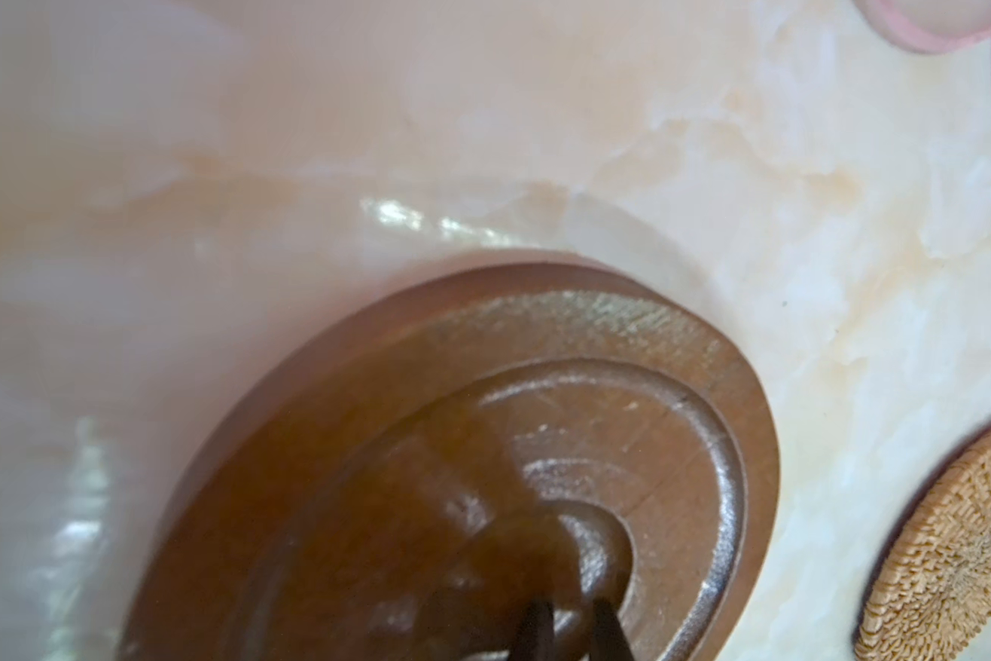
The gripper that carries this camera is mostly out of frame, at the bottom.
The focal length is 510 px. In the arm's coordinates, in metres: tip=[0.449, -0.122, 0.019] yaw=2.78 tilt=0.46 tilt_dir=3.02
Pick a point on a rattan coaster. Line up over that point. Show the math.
Rattan coaster: pixel (969, 539)
Spot straight below the gripper: (565, 626)
Error right in the image ≈ 0.158 m
Error up in the image ≈ -0.044 m (as if seen from straight overhead; perspective puts the point's pixel above the landing spot)
Image right, in the arm's axes = (cos(yaw), sin(yaw)) = (cos(2.78), sin(2.78)) = (-0.935, 0.354)
Image up, in the arm's axes = (-sin(yaw), cos(yaw)) = (-0.354, -0.935)
Move = error right * image right + error up * image up = 0.158 * (-0.935, 0.354) + (-0.044) * (-0.354, -0.935) = (-0.132, 0.097) m
New position = tip + move = (0.449, -0.122) + (-0.132, 0.097) = (0.317, -0.025) m
Distance to move = sqrt((-0.132)^2 + 0.097^2) = 0.164 m
Already lined up (within 0.02 m)? 0.164 >= 0.02, so no
